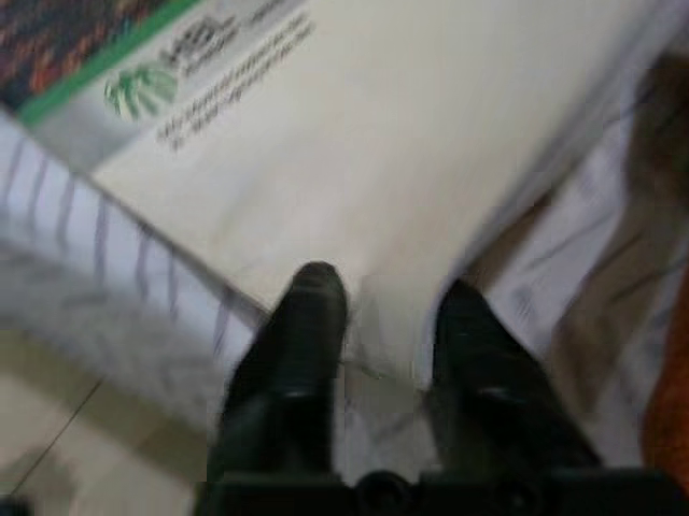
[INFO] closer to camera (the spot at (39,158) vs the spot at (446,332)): the spot at (446,332)
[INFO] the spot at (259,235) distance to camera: 12.7 cm
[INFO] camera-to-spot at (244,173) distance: 13.6 cm
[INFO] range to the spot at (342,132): 13.4 cm
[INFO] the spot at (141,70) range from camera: 16.1 cm
